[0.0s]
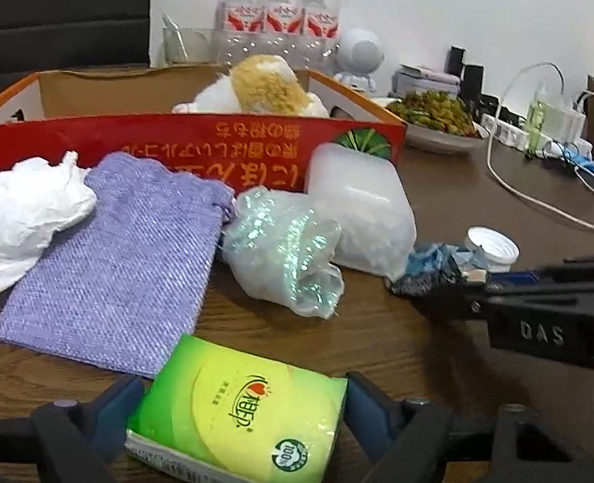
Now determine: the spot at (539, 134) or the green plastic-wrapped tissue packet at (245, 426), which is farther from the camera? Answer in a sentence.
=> Measured from the camera, the farther of the spot at (539, 134) and the green plastic-wrapped tissue packet at (245, 426) is the spot at (539, 134).
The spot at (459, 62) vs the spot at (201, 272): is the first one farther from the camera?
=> Yes
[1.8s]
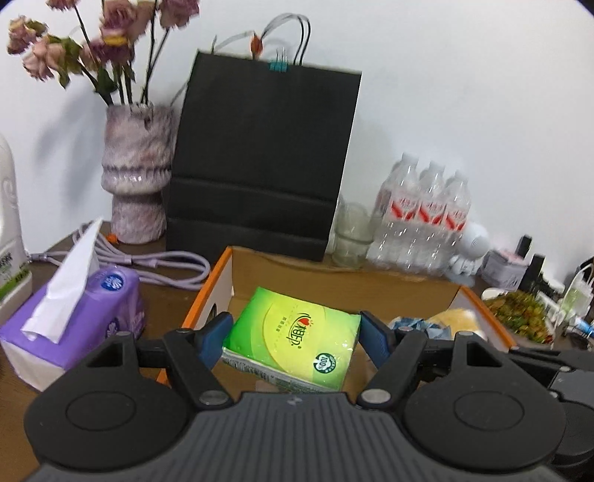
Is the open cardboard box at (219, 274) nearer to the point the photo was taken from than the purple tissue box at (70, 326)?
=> No
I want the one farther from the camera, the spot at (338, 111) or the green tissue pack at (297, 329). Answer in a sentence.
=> Ranking the spot at (338, 111) and the green tissue pack at (297, 329) by depth, the farther comes out as the spot at (338, 111).
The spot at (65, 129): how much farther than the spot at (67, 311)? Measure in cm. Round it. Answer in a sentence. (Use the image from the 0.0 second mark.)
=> Subtracting the depth of the spot at (67, 311) from that of the spot at (65, 129) gives 7 centimetres.
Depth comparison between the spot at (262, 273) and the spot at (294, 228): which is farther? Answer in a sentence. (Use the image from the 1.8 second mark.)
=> Seen from the camera, of the spot at (262, 273) and the spot at (294, 228) the further one is the spot at (294, 228).
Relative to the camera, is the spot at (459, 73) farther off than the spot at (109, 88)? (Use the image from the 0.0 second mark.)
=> Yes
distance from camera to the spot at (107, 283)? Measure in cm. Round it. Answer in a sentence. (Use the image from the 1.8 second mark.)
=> The distance between the lens and the spot at (107, 283) is 21 centimetres.
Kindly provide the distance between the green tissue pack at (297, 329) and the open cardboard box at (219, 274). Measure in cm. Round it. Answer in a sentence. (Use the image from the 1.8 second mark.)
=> The real-world distance between the green tissue pack at (297, 329) and the open cardboard box at (219, 274) is approximately 17 centimetres.
